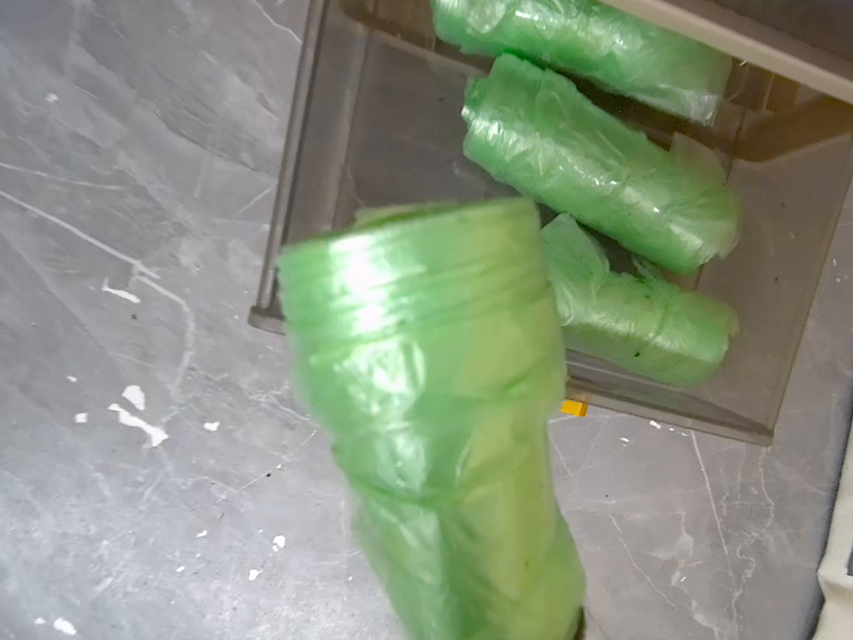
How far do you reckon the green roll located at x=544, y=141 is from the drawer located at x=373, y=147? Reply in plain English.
That's roughly 3.1 in.
